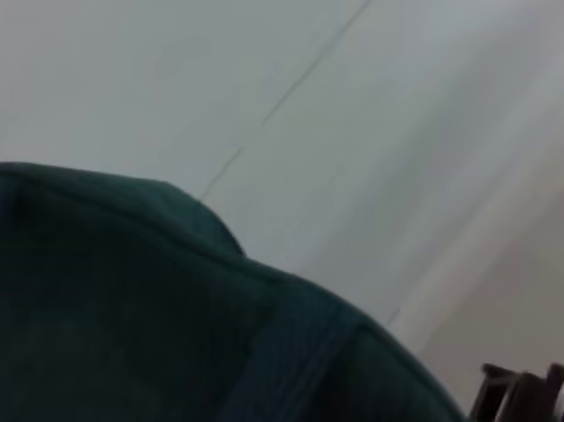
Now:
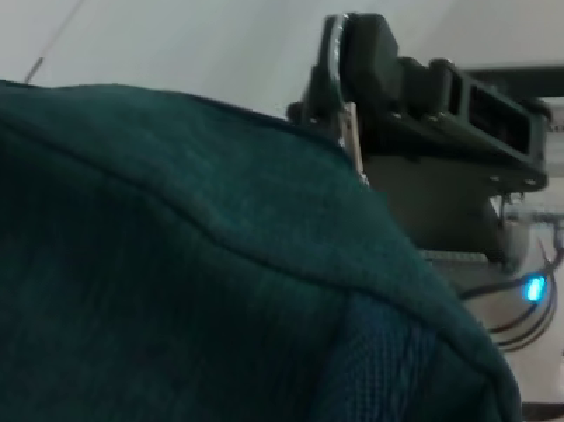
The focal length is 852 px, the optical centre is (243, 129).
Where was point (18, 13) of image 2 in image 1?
[176, 169]
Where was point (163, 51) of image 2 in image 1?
[299, 202]
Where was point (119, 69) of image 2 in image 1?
[257, 218]
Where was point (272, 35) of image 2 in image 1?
[404, 188]
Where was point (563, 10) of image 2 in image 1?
out of view
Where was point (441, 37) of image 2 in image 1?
out of view
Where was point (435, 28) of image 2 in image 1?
out of view
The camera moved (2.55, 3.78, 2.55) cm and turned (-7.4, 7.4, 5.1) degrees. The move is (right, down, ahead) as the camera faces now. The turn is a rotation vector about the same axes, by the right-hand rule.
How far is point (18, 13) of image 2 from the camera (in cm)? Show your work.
In image 1: (176, 169)
Lens distortion: small
Corrected for the turn = (176, 169) rotated by (7.4, -7.4, -5.1) degrees = (62, 69)
Shift in y = 69 - 13 = 56 px
Pixels from centre = 69 - 129 = -60 px
Depth = (focal length * move down - pixels from centre * move ahead) / shift = (852 * 3.78 - (-60) * 2.55) / 56 = (3220.56 - (-153)) / 56 = 3373.56 / 56 = 60.2 cm
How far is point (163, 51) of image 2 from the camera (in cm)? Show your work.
In image 1: (299, 202)
Lens distortion: small
Corrected for the turn = (299, 202) rotated by (7.4, -7.4, -5.1) degrees = (190, 91)
Shift in y = 91 - 51 = 40 px
Pixels from centre = 91 - 129 = -38 px
Depth = (focal length * move down - pixels from centre * move ahead) / shift = (852 * 3.78 - (-38) * 2.55) / 40 = (3220.56 - (-96.9)) / 40 = 3317.46 / 40 = 82.9 cm
